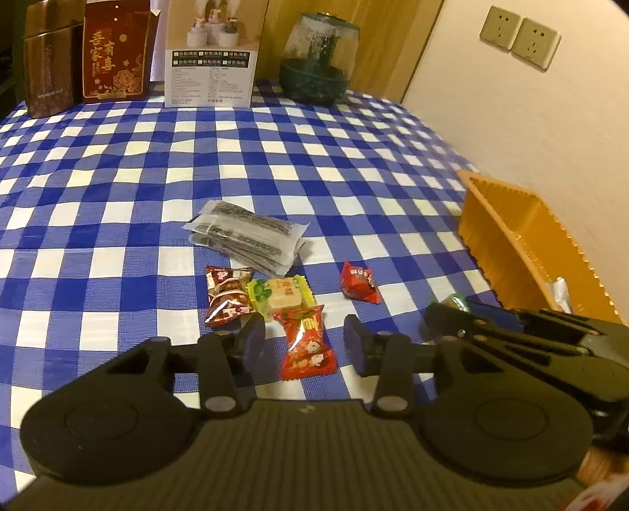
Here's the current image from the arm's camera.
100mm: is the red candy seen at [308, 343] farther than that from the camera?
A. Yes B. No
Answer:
A
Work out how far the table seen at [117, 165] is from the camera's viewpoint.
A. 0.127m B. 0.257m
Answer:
B
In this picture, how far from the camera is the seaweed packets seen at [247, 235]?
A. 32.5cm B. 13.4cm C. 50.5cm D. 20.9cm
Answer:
D
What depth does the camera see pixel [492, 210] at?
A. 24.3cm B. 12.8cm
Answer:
A
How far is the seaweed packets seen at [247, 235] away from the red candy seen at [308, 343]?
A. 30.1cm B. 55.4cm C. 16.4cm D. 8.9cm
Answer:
D
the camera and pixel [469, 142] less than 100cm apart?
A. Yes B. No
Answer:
A
